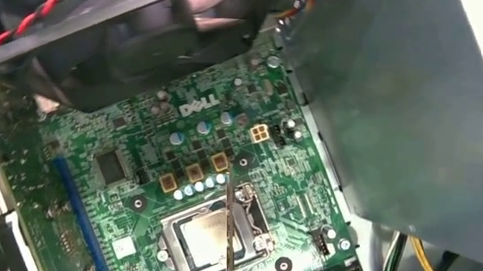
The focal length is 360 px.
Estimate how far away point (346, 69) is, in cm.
17.7
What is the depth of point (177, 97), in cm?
23.7
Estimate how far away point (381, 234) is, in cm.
24.9
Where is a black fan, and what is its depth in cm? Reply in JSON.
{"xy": [183, 8], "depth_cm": 12.7}
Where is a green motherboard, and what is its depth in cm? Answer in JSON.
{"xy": [151, 160], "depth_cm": 23.6}
